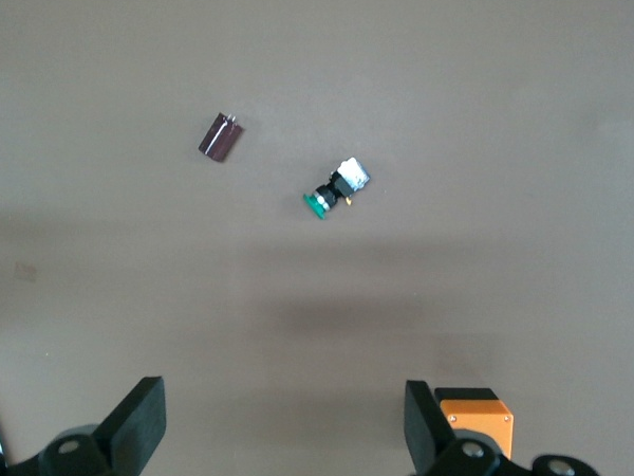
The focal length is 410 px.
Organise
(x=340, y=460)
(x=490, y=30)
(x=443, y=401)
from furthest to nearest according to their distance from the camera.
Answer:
1. (x=340, y=460)
2. (x=443, y=401)
3. (x=490, y=30)

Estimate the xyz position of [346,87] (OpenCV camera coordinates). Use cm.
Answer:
(3.5, -18.0, 48.9)

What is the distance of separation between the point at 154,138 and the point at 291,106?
6.84 inches

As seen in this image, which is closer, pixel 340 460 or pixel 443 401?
pixel 443 401

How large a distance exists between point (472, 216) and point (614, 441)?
364 mm

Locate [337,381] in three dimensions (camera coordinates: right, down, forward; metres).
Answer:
(0.027, 0.190, 0.542)

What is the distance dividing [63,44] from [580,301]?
0.718 metres

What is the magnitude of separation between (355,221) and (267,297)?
0.149m

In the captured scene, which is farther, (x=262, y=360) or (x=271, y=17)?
(x=262, y=360)

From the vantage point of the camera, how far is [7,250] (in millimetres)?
530

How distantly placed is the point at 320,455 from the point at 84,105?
0.551m

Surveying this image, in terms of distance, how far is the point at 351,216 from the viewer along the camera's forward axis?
511 mm

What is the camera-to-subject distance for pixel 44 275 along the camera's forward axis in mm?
534

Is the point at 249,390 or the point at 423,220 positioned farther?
the point at 249,390

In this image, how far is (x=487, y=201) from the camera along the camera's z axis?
1.649 ft

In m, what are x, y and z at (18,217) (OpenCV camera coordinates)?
(-0.387, -0.027, 0.524)

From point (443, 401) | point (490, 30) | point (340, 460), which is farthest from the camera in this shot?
point (340, 460)

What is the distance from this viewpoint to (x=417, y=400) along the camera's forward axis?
131mm

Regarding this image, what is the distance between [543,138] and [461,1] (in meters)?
0.188

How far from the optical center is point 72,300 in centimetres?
53.7

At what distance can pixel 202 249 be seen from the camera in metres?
0.522

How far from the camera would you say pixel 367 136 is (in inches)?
19.54

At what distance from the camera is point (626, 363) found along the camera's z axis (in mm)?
526
